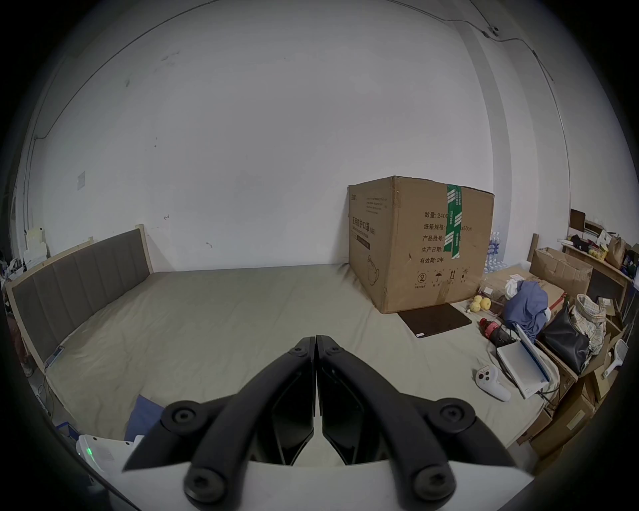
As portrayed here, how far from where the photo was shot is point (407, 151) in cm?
105.2

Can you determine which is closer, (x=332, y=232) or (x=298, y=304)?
(x=298, y=304)

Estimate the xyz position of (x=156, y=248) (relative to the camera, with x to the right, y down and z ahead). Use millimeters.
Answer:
(-1226, -56, 1079)

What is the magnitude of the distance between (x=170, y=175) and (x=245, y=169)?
1.876 ft

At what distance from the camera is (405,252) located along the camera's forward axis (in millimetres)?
607

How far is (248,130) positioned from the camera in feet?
3.09

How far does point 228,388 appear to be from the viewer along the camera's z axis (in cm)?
35.9

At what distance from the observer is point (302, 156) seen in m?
1.03

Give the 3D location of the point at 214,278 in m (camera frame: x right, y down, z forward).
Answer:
(-0.628, 0.132, 1.010)

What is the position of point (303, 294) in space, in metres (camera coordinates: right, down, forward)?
(-0.073, 0.174, 0.833)

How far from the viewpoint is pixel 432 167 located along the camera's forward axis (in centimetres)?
109.2

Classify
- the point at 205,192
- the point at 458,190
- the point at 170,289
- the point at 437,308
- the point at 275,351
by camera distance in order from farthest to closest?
1. the point at 205,192
2. the point at 170,289
3. the point at 437,308
4. the point at 458,190
5. the point at 275,351

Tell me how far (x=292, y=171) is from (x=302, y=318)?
0.84 m

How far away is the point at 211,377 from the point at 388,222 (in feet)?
2.35

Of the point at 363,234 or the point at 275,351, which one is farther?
the point at 363,234

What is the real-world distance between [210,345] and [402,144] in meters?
1.47

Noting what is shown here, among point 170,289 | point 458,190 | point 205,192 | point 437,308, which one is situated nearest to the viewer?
point 458,190

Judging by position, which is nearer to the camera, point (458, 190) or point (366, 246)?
point (458, 190)

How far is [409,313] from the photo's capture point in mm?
661

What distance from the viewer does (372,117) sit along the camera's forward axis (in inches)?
38.12

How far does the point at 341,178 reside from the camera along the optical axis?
108.9 centimetres

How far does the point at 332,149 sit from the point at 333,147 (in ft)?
0.04

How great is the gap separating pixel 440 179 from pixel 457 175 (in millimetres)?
182
